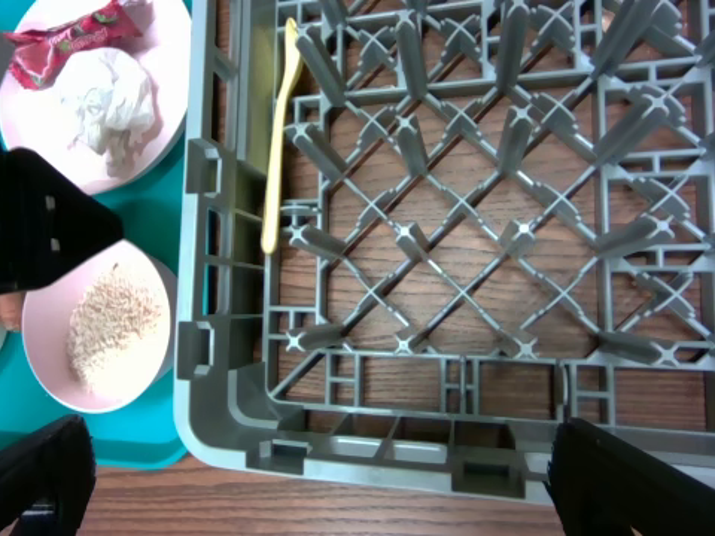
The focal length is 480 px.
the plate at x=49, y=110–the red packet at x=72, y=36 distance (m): 0.071
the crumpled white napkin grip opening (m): 0.078
